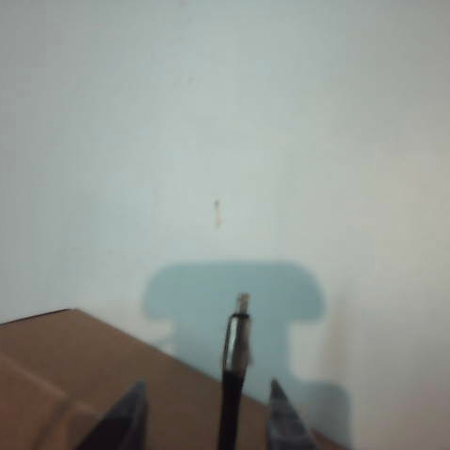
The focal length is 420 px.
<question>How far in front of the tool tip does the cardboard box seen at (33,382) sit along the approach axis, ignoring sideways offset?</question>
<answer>4.2 cm.</answer>
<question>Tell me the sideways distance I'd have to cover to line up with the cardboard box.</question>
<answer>6.9 cm left.</answer>
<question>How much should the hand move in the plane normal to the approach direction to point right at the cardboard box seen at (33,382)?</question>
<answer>6.9 cm left, 4.4 cm down.</answer>
